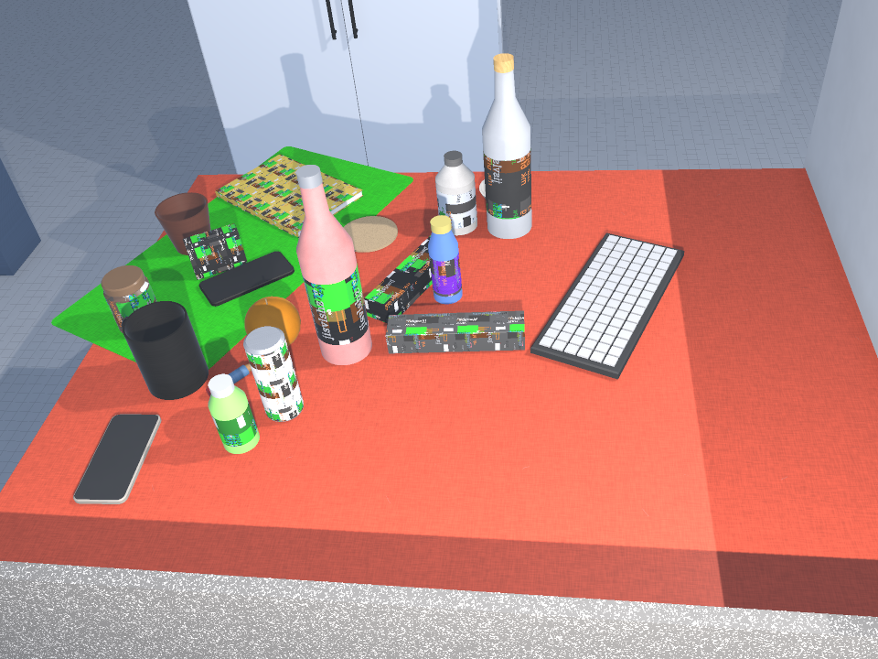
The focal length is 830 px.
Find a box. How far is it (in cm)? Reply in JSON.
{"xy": [215, 251], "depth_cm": 136.6}
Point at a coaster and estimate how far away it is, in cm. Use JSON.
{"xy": [371, 232], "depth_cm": 143.7}
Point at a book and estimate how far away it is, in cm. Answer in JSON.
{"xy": [282, 194], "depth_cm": 154.0}
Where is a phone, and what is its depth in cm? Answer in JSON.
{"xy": [117, 459], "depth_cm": 109.4}
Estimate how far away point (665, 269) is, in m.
1.275
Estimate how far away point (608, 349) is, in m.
1.160
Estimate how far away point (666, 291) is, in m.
1.263
